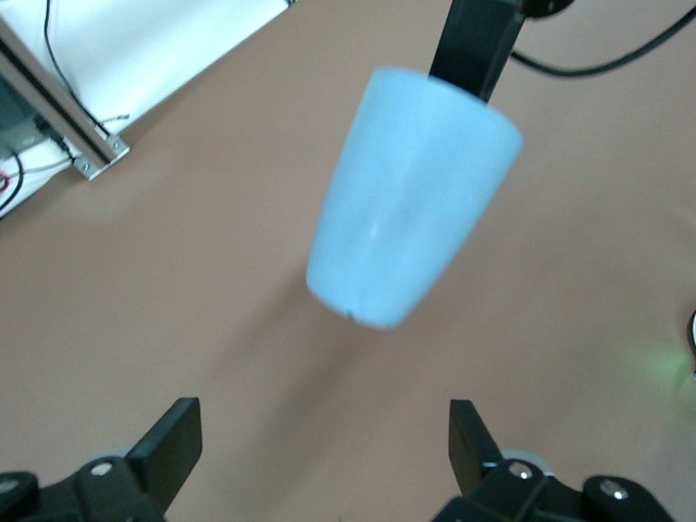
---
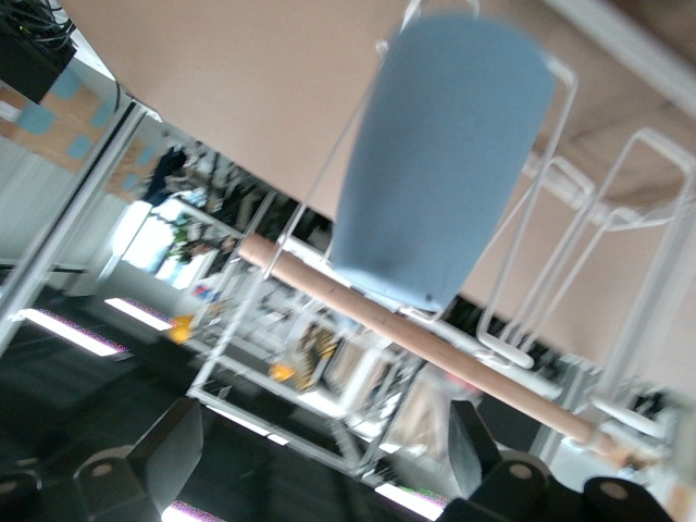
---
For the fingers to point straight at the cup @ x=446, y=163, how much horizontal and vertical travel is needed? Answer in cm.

right 4.4 centimetres; up 10.0 centimetres

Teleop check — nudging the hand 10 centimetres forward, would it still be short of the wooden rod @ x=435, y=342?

no

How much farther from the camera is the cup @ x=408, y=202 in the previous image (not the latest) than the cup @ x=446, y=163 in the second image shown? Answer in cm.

11.5 centimetres

